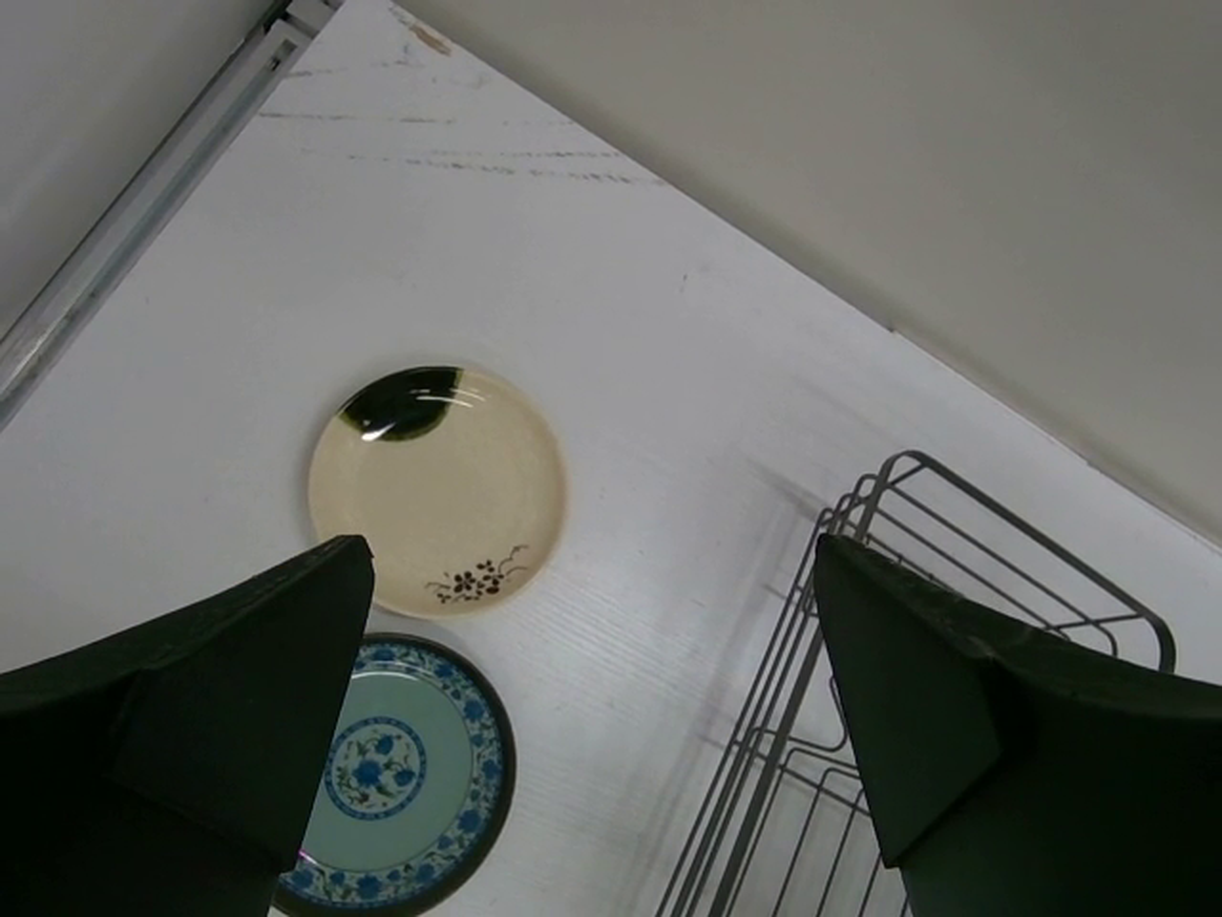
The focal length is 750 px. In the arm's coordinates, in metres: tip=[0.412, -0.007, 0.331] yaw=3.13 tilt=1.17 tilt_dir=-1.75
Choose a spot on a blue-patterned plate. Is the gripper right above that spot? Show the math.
Blue-patterned plate: pixel (417, 774)
Going straight down, the gripper lands at: (416, 625)
Offset right in the image ≈ 0.005 m
Offset up in the image ≈ -0.082 m
Image right, in the arm's axes = (cos(yaw), sin(yaw)) = (cos(3.13), sin(3.13)) = (-1.000, 0.012)
Image up, in the arm's axes = (-sin(yaw), cos(yaw)) = (-0.012, -1.000)
Move = offset right * image right + offset up * image up = 0.005 * (-1.000, 0.012) + (-0.082) * (-0.012, -1.000) = (-0.004, 0.082) m
Target = tip + move = (0.412, -0.007) + (-0.004, 0.082) = (0.408, 0.075) m
Distance to move = sqrt((-0.004)^2 + 0.082^2) = 0.082 m
Lined up (within 0.02 m)? 0.082 >= 0.02, so no
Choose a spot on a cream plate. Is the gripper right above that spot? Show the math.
Cream plate: pixel (440, 463)
Going straight down, the gripper lands at: (416, 625)
Offset right in the image ≈ 0.008 m
Offset up in the image ≈ 0.095 m
Image right, in the arm's axes = (cos(yaw), sin(yaw)) = (cos(3.13), sin(3.13)) = (-1.000, 0.012)
Image up, in the arm's axes = (-sin(yaw), cos(yaw)) = (-0.012, -1.000)
Move = offset right * image right + offset up * image up = 0.008 * (-1.000, 0.012) + 0.095 * (-0.012, -1.000) = (-0.009, -0.095) m
Target = tip + move = (0.412, -0.007) + (-0.009, -0.095) = (0.403, -0.102) m
Distance to move = sqrt((-0.009)^2 + (-0.095)^2) = 0.095 m
Lined up (within 0.02 m)? 0.095 >= 0.02, so no
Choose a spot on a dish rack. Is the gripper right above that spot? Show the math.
Dish rack: pixel (787, 784)
Going straight down, the gripper lands at: (416, 625)
Offset right in the image ≈ 0.245 m
Offset up in the image ≈ -0.102 m
Image right, in the arm's axes = (cos(yaw), sin(yaw)) = (cos(3.13), sin(3.13)) = (-1.000, 0.012)
Image up, in the arm's axes = (-sin(yaw), cos(yaw)) = (-0.012, -1.000)
Move = offset right * image right + offset up * image up = 0.245 * (-1.000, 0.012) + (-0.102) * (-0.012, -1.000) = (-0.244, 0.105) m
Target = tip + move = (0.412, -0.007) + (-0.244, 0.105) = (0.168, 0.098) m
Distance to move = sqrt((-0.244)^2 + 0.105^2) = 0.266 m
Lined up (within 0.02 m)? 0.266 >= 0.02, so no
